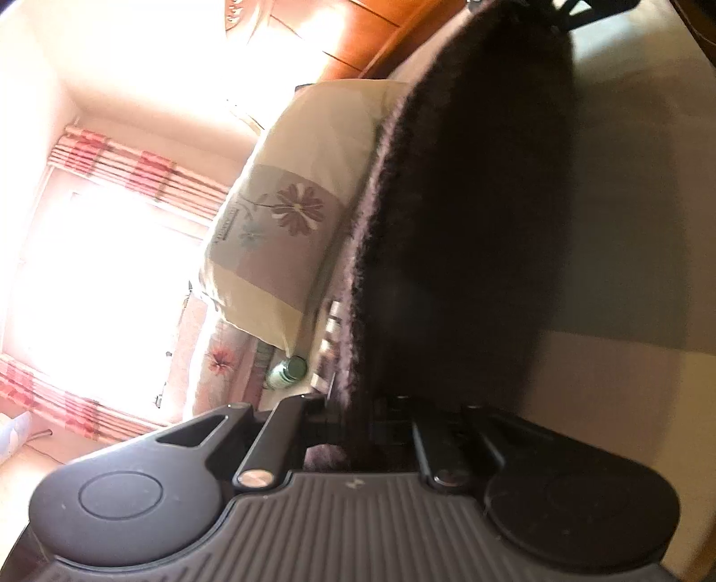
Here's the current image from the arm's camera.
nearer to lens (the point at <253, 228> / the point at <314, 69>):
the point at <253, 228>
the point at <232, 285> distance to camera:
67 cm
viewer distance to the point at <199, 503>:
5 cm
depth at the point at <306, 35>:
83 cm
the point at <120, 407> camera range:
202 cm
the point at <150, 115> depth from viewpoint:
184 cm
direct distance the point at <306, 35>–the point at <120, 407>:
268 cm
